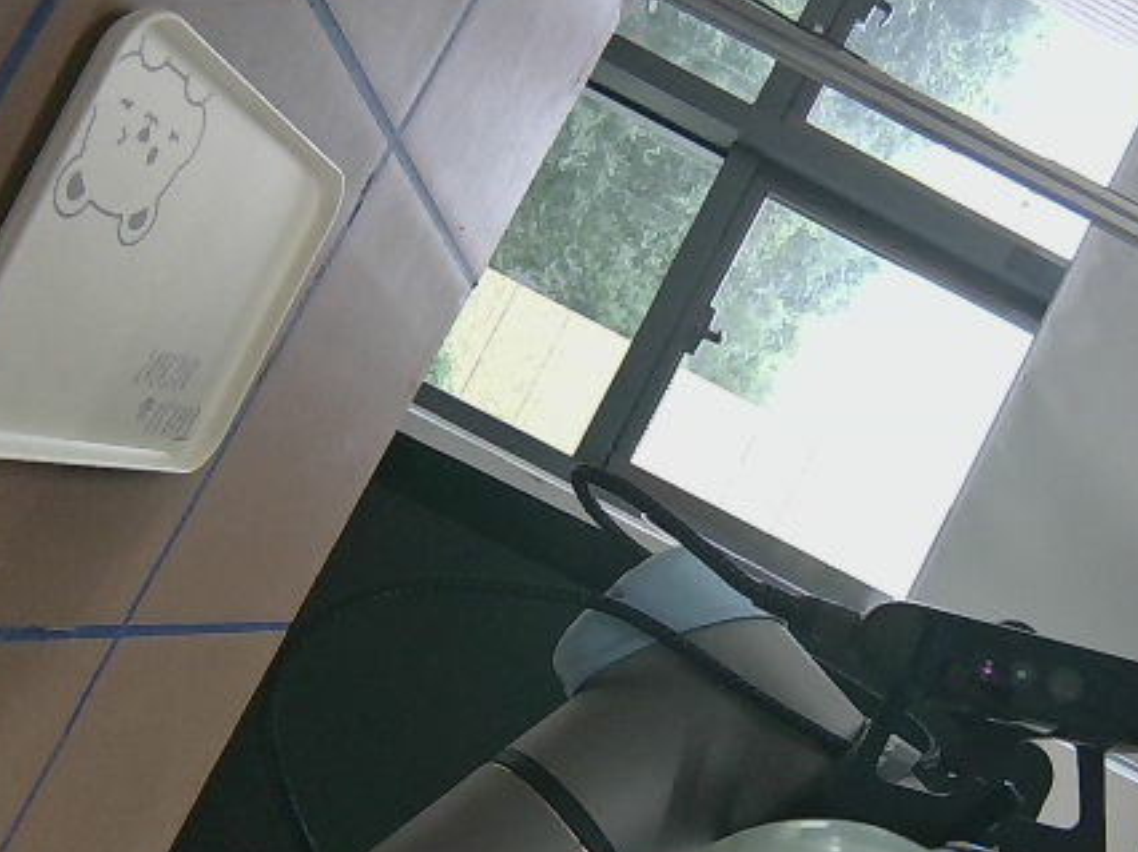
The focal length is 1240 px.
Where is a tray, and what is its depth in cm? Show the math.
Position in the image: (169, 220)
Edges: (47, 460), (242, 79)
Apparent span = sqrt((242 - 47)**2 + (460 - 79)**2) = 428 px
Actual span ~ 22.3 cm
Distance from the camera = focal length * actual span / apparent span = 1240 * 22.3 / 428 = 64.6 cm
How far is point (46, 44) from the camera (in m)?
0.50
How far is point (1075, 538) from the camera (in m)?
2.54
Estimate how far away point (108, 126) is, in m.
0.56
